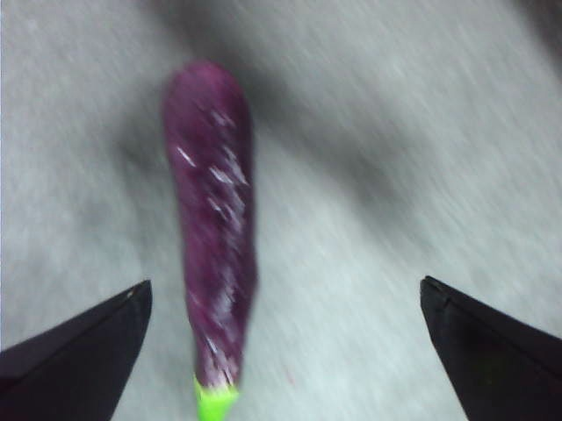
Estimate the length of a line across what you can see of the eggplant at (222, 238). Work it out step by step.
True size ≈ 3.3 cm
Opposite edges: (182, 244), (253, 235)
Size in the image = √((253 - 182)² + (244 - 235)²) = 72 px
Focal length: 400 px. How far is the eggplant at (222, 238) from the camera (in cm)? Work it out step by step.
Distance from the camera = focal length · true size / size in the image = 400 · 3.3 / 72 = 18.3 cm
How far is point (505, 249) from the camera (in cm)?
20.5
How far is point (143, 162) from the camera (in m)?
0.214
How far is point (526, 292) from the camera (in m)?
0.206
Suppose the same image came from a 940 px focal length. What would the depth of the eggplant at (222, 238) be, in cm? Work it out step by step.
Distance from the camera = focal length · true size / size in the image = 940 · 3.3 / 72 = 43.1 cm
